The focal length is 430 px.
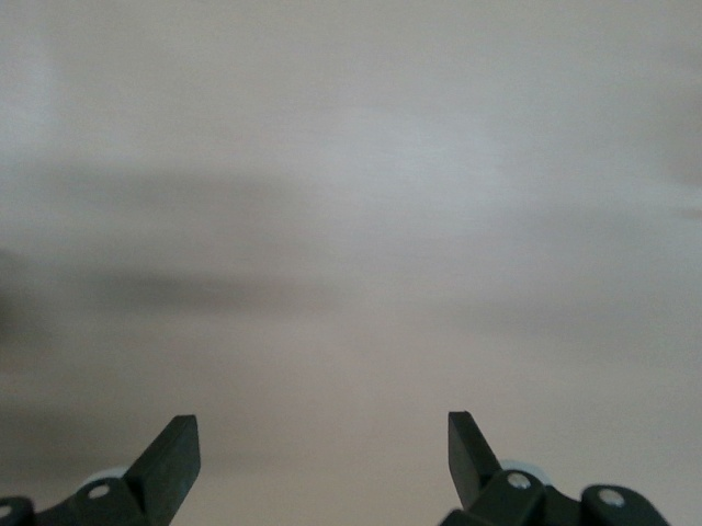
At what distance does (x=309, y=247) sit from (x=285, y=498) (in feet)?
0.841

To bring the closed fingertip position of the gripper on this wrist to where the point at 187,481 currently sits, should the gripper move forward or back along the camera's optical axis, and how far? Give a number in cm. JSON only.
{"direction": "back", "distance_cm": 2.6}

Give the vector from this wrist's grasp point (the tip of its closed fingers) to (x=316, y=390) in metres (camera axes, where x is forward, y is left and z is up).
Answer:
(0.239, 0.025, -0.060)

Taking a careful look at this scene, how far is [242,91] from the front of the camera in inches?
13.35

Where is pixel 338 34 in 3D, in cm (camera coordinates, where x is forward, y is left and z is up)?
(34.0, 1.2, 18.6)

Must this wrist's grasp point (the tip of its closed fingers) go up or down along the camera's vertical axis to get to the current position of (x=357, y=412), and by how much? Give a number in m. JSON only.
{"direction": "down", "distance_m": 0.085}

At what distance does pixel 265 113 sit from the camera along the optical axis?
34.5cm

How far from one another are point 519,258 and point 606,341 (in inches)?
5.46

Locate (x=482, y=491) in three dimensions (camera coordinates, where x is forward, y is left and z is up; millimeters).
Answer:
(109, -33, -59)

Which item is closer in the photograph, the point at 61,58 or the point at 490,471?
the point at 490,471

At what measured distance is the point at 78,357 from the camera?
0.364m

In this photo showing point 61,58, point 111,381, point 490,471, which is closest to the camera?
point 490,471

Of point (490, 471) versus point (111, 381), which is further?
point (111, 381)

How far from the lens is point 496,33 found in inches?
14.05

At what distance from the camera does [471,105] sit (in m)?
0.367

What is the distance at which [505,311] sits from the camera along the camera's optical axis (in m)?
0.413

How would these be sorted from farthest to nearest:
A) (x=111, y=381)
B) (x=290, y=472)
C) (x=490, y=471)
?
1. (x=290, y=472)
2. (x=111, y=381)
3. (x=490, y=471)

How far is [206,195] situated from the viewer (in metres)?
0.352

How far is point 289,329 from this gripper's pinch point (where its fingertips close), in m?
0.228

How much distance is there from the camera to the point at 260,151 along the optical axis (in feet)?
1.150

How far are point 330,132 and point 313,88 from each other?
3.7cm

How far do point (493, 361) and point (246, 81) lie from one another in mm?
342

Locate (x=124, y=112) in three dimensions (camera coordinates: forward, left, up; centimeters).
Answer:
(33.0, 18.0, 12.0)

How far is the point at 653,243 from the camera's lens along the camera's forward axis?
1.379 feet

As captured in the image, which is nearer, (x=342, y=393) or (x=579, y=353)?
(x=342, y=393)

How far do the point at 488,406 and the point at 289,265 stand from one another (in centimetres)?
25.0

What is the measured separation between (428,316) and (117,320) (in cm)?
27.7
